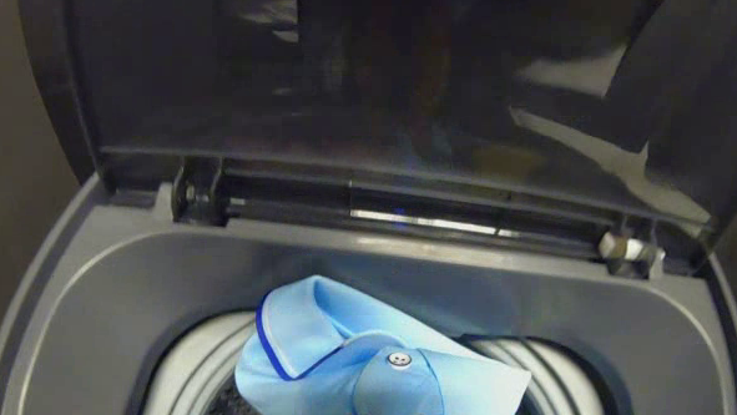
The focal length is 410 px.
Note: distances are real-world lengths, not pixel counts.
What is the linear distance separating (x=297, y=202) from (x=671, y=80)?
205mm

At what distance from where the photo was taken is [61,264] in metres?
0.162

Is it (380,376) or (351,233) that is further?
(351,233)

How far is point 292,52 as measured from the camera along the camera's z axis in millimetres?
166

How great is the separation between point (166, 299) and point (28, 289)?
8.3 cm

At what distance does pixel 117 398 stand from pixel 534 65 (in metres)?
0.287

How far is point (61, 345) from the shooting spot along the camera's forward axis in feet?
0.466

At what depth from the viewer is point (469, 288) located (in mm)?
205

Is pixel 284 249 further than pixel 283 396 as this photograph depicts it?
Yes

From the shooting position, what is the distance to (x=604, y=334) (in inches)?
8.35

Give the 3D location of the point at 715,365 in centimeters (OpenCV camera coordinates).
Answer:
(19.1, 9.0, 14.6)

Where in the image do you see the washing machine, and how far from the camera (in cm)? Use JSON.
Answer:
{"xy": [72, 359], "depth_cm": 14.7}

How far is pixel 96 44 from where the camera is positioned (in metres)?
0.155

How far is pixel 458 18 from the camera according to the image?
0.153m

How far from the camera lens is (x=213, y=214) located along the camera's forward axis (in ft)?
0.646

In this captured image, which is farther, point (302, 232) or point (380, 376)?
point (302, 232)

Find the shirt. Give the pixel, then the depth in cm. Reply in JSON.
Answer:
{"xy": [347, 372], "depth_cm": 15.0}

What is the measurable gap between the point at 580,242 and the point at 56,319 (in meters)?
0.278

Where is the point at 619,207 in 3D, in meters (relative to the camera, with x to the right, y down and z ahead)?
(0.141, -0.005, 0.201)
